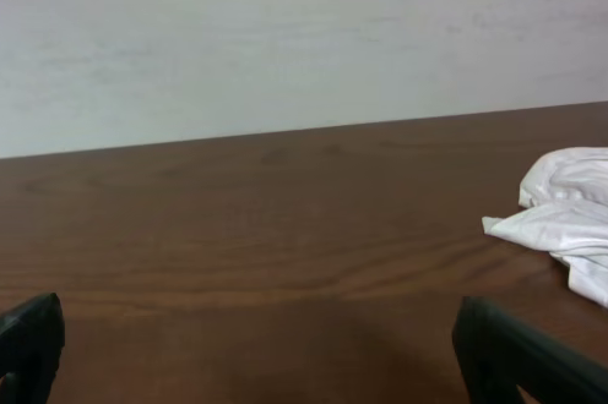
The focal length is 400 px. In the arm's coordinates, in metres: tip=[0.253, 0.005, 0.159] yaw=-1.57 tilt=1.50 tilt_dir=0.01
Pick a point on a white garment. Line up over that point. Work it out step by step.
White garment: pixel (586, 187)
Where the gripper would land: below the image
Offset right in the image ≈ 0.292 m
Offset up in the image ≈ 0.258 m
Image right, in the arm's axes = (cos(yaw), sin(yaw)) = (cos(-1.57), sin(-1.57)) = (0.001, -1.000)
Image up, in the arm's axes = (-sin(yaw), cos(yaw)) = (1.000, 0.001)
Move = offset right × image right + offset up × image up = 0.292 × (0.001, -1.000) + 0.258 × (1.000, 0.001) = (0.258, -0.292) m
Goal = tip + move = (0.253, 0.005) + (0.258, -0.292) = (0.511, -0.287) m
Distance to move = √(0.258² + (-0.292)²) = 0.390 m
Lined up already (within 0.02 m)? 0.390 ≥ 0.02, so no
